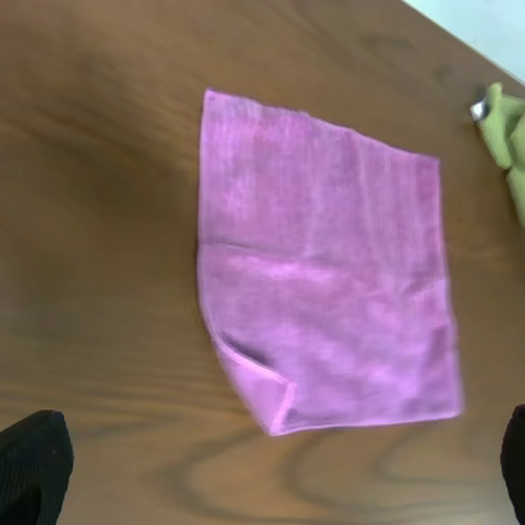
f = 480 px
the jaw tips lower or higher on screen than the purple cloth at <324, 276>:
lower
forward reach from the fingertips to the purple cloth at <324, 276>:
0.312 meters
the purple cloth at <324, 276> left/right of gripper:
right
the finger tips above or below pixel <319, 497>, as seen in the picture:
above
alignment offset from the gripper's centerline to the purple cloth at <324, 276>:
0.042 meters to the right / 0.128 meters down
